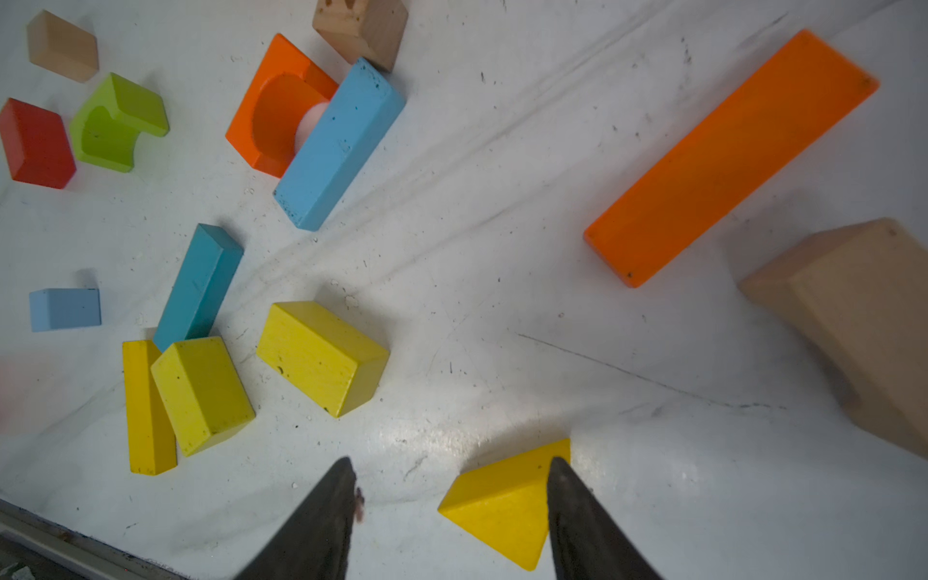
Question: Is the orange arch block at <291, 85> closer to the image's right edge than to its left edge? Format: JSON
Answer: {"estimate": "no"}

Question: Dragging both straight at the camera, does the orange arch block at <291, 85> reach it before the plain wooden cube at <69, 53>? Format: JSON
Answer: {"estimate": "yes"}

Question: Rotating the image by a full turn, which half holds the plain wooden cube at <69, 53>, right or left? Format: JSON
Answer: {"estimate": "left"}

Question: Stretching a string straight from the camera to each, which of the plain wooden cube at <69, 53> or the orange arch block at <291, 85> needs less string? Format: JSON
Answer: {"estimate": "the orange arch block"}

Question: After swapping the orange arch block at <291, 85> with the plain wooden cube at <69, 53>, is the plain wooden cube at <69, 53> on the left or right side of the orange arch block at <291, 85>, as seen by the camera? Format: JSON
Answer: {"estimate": "right"}

